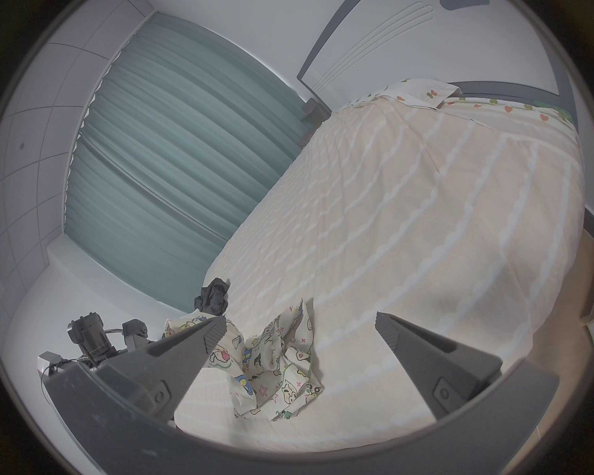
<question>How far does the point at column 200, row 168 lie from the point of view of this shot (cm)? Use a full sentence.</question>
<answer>The image puts the point at column 200, row 168 at a depth of 138.0 centimetres.</answer>
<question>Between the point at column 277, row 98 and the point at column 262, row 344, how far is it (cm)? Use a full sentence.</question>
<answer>The actual distance between the point at column 262, row 344 and the point at column 277, row 98 is close to 184.1 centimetres.</answer>
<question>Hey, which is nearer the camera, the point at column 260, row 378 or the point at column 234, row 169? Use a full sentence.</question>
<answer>From the camera's viewpoint, the closer of the point at column 260, row 378 and the point at column 234, row 169 is the point at column 260, row 378.</answer>
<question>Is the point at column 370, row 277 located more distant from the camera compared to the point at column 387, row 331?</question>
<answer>Yes.</answer>
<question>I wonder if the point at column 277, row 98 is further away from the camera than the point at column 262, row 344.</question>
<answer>Yes.</answer>
